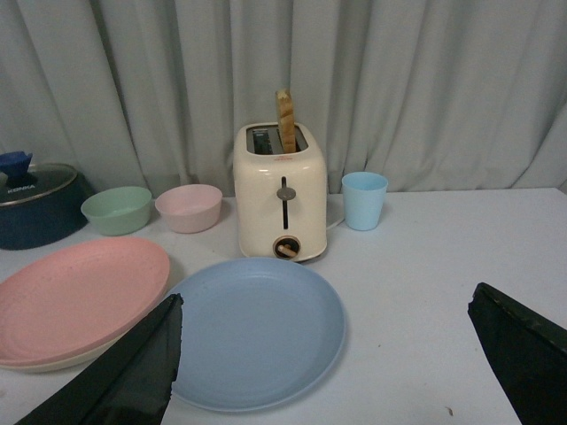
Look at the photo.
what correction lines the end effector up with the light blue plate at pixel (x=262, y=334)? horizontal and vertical left: 3.4cm; down: 26.2cm
